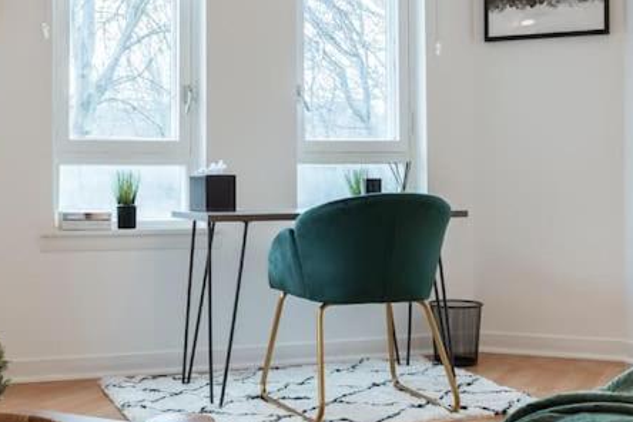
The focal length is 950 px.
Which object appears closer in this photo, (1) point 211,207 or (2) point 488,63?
(1) point 211,207

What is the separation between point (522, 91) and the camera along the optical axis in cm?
492

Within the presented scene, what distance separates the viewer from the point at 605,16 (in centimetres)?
473

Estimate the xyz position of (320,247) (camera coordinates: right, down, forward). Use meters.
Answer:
(0.01, 0.13, 3.52)

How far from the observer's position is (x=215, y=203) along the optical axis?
401cm

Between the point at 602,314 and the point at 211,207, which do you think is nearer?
the point at 211,207

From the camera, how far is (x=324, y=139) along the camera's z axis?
4790 millimetres

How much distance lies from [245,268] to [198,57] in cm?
103

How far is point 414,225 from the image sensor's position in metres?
3.53

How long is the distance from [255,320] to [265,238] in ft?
1.29

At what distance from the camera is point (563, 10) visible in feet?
15.7

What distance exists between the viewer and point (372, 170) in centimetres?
490

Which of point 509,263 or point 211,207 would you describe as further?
point 509,263

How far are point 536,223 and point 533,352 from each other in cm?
66

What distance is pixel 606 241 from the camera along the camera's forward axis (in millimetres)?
4804

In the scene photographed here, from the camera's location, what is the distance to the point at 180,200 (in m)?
4.55

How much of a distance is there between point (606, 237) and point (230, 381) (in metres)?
2.00

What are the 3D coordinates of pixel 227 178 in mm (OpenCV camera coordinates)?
(-382, -138, 4044)

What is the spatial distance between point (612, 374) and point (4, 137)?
2.92 m

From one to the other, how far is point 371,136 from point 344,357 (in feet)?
3.69

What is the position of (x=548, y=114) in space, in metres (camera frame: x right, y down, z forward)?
(1.16, -0.49, 4.88)
